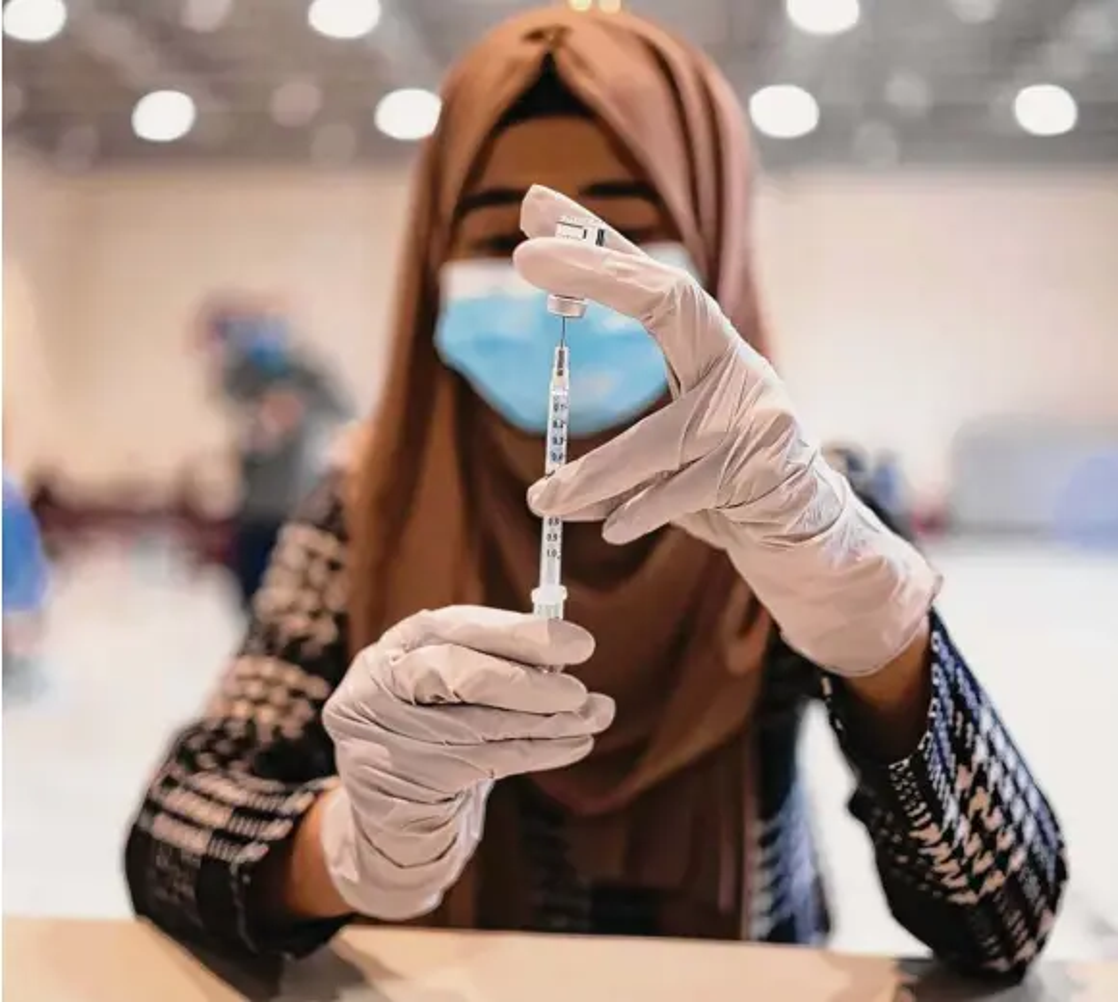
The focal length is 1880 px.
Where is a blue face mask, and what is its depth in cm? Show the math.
Position in the image: (527, 343)
Edge pixels: (440, 315), (665, 384)
Span in pixels = √((665 − 440)² + (384 − 315)²) = 235 px
Physical span ≈ 11.9 cm
Distance from the camera = focal length × physical span ÷ span in pixels = 1880 × 11.9 ÷ 235 = 95.2 cm
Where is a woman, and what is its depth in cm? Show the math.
Position in the image: (652, 611)
Edge pixels: (559, 10), (598, 927)
Span in pixels = √((598 − 559)² + (927 − 10)²) = 918 px
Physical span ≈ 47.0 cm
Distance from the camera = focal length × physical span ÷ span in pixels = 1880 × 47.0 ÷ 918 = 96.3 cm
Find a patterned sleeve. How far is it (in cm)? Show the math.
Position in the image: (249, 756)
Edge pixels: (191, 937), (334, 482)
Span in pixels = √((334 − 191)² + (937 − 482)²) = 477 px
Physical span ≈ 24.3 cm
Distance from the camera = focal length × physical span ÷ span in pixels = 1880 × 24.3 ÷ 477 = 95.8 cm
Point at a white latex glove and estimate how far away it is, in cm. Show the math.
Position in the image: (729, 461)
Edge pixels: (521, 214), (891, 658)
Span in pixels = √((891 − 521)² + (658 − 214)²) = 578 px
Physical span ≈ 23.9 cm
Distance from the camera = focal length × physical span ÷ span in pixels = 1880 × 23.9 ÷ 578 = 77.7 cm
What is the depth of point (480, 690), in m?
0.791
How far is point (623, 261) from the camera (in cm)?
76.1
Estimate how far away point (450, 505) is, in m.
1.003
